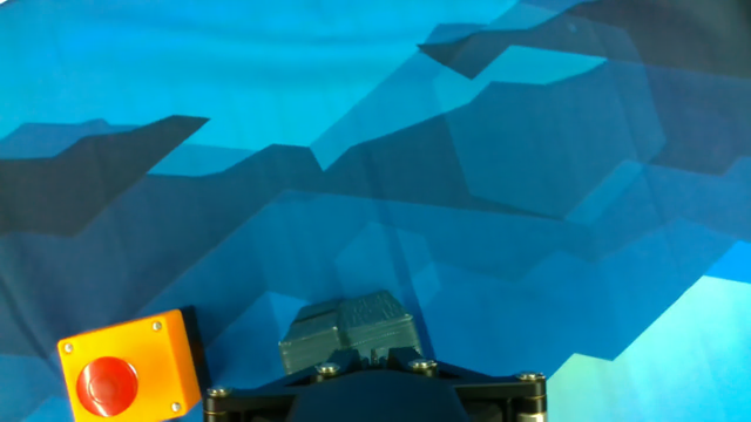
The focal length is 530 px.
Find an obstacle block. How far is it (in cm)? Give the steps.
Pixel: (350, 328)
Edge pixels: (279, 345), (412, 319)
Size in pixels = sqrt((412 - 279)**2 + (345 - 319)**2) = 136 px
Physical size ~ 7.5 cm
Distance from the camera = focal length * physical size / size in pixels = 530 * 7.5 / 136 = 29.2 cm
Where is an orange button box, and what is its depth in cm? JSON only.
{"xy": [127, 363], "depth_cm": 36.4}
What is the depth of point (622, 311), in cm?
44.7
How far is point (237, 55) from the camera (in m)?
0.45
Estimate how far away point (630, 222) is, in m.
0.45
